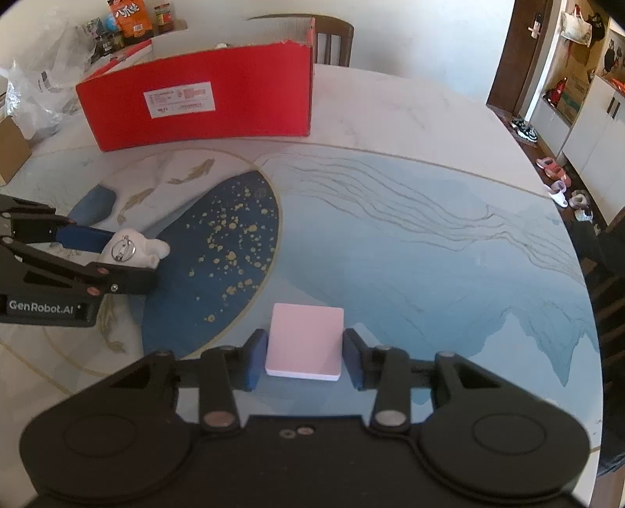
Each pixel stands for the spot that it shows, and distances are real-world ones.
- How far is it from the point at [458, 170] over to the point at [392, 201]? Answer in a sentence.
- The point at [392, 201] lies at a distance from the point at [458, 170] of about 10.9 centimeters.
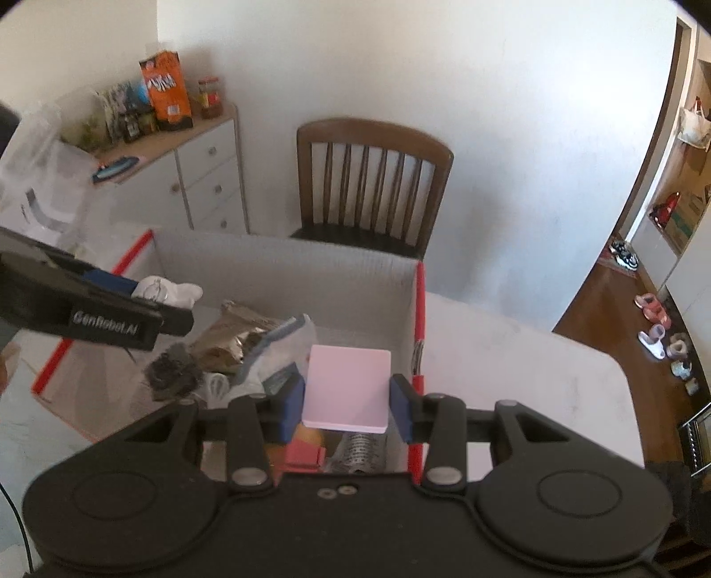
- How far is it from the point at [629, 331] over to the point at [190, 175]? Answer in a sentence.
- The point at [190, 175] lies at a distance from the point at [629, 331] of about 229.1 centimeters.
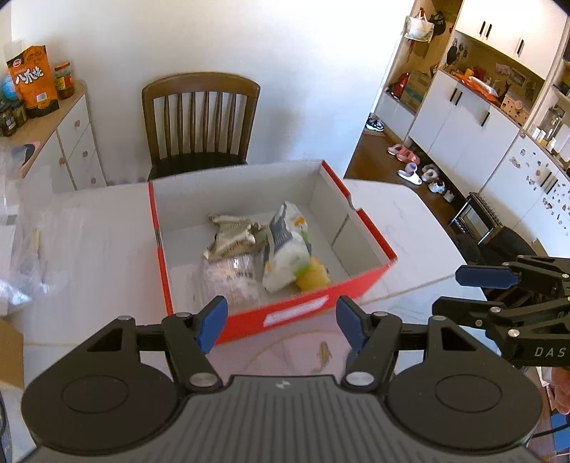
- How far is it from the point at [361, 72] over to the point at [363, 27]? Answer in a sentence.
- The point at [363, 27] lies at a distance from the point at [361, 72] of about 22.6 centimeters.
